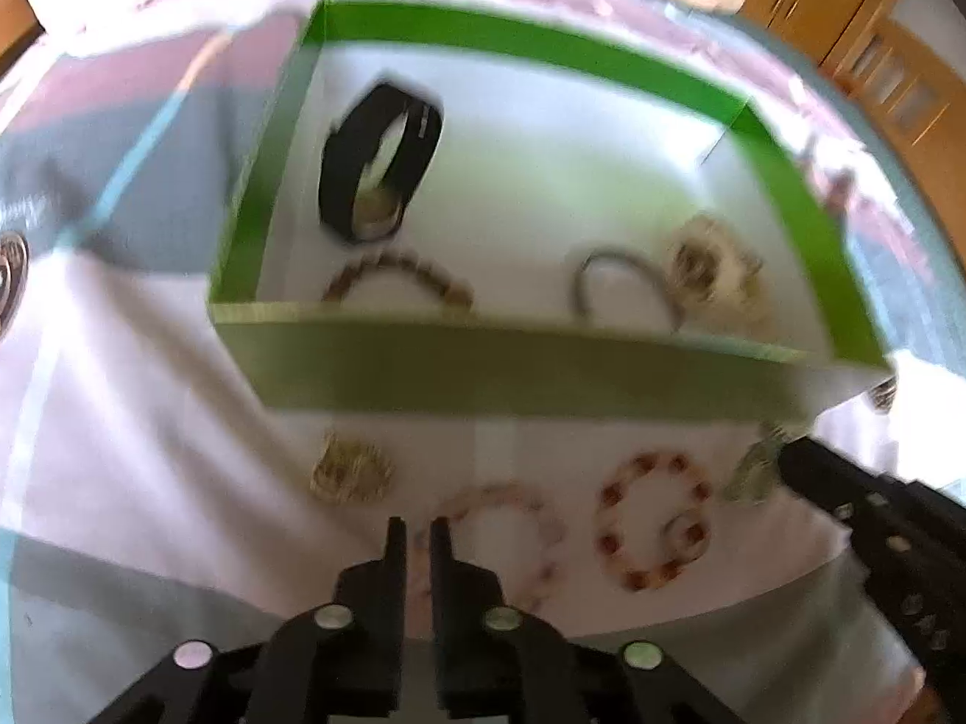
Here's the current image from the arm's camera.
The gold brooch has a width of 2.7 cm.
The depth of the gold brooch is 15.2 cm.
